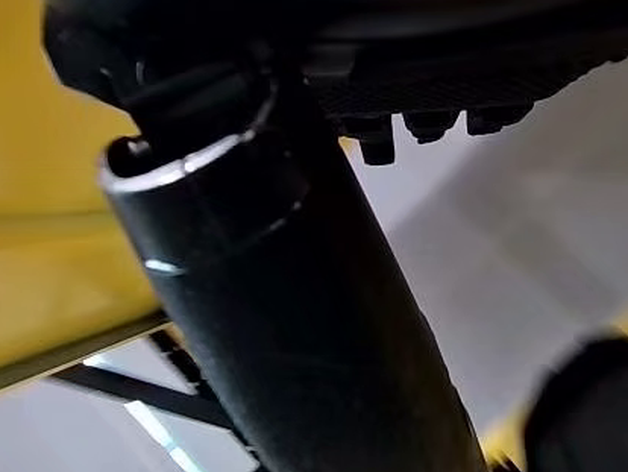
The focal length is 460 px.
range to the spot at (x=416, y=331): 8 cm
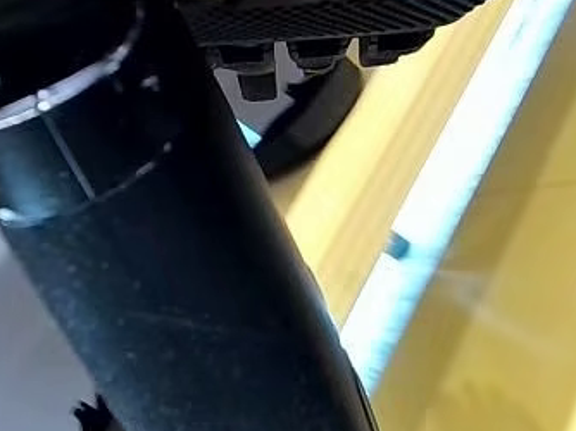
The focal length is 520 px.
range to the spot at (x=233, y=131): 7 cm
